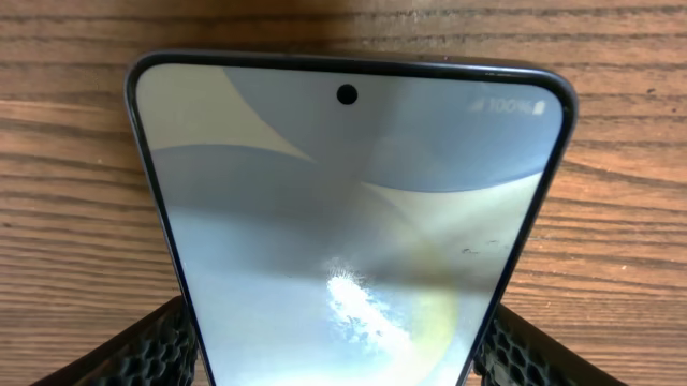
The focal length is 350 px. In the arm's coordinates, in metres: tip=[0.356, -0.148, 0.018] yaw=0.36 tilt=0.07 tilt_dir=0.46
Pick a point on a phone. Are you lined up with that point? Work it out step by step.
Phone: pixel (349, 173)
Going straight down, the gripper lands at: (340, 316)
Error right in the picture ~ 0.001 m
Error up in the picture ~ 0.046 m
Picture right, in the arm's axes = (cos(yaw), sin(yaw)) = (cos(0.36), sin(0.36)) = (0.936, 0.352)
Picture up, in the arm's axes = (-sin(yaw), cos(yaw)) = (-0.352, 0.936)
Move = error right * picture right + error up * picture up = 0.001 * (0.936, 0.352) + 0.046 * (-0.352, 0.936) = (-0.015, 0.043) m
Target = tip + move = (0.356, -0.148) + (-0.015, 0.043) = (0.341, -0.105) m
Length of the move = sqrt((-0.015)**2 + 0.043**2) = 0.046 m
Lined up (within 0.02 m)? 0.046 >= 0.02, so no
